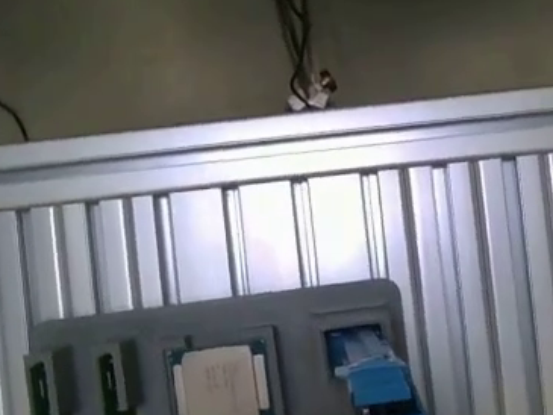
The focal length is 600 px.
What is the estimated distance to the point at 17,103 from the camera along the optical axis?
4.222ft

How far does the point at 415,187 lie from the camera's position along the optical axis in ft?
1.093

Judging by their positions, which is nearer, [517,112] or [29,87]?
[517,112]

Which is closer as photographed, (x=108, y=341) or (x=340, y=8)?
(x=108, y=341)

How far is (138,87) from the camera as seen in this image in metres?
1.266

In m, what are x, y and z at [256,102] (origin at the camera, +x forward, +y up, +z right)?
(1.238, 0.212, -0.037)

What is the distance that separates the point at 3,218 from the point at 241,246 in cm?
13.6

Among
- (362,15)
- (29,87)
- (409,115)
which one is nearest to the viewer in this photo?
(409,115)

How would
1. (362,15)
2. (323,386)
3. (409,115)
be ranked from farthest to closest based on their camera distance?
(362,15), (409,115), (323,386)

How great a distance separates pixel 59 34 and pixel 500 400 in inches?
47.91

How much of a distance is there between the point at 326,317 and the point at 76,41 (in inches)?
44.66

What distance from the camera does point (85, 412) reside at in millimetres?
327

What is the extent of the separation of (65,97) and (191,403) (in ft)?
3.577

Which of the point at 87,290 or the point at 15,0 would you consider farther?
the point at 15,0

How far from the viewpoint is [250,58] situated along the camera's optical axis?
4.093ft

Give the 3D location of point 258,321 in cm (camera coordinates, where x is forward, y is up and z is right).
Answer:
(32.5, -6.2, -0.9)

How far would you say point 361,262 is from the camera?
0.332 metres

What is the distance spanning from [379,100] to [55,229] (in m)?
0.922

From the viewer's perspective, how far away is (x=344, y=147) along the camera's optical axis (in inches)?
13.44

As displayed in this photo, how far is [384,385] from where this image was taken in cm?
16.8

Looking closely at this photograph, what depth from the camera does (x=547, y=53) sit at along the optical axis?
115.6cm

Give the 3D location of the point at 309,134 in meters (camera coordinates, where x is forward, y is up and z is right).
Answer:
(0.342, 0.041, 0.020)

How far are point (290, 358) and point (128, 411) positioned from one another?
0.089m
